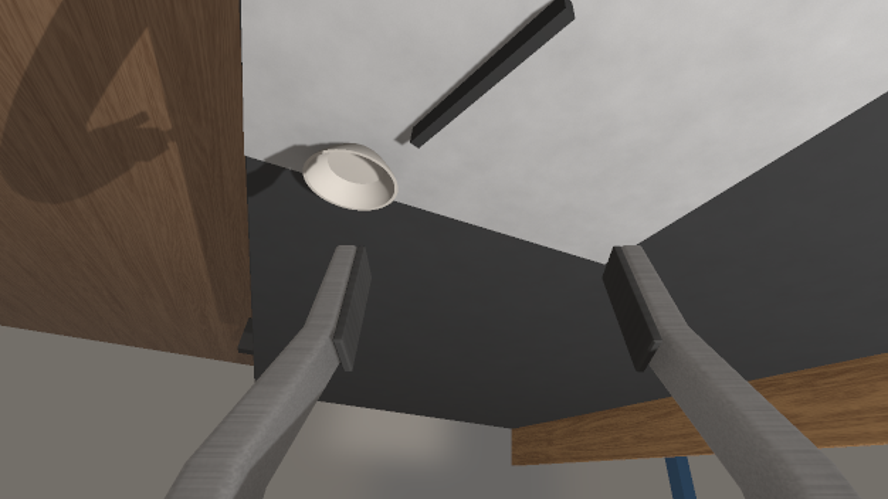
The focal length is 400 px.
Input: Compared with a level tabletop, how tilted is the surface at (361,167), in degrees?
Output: 0°.
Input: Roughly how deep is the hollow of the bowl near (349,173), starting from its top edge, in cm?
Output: 2 cm.
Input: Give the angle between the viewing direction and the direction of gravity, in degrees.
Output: 60°.
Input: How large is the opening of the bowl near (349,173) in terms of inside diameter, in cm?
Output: 8 cm.
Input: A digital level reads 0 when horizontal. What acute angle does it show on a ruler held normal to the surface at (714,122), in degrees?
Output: 90°.
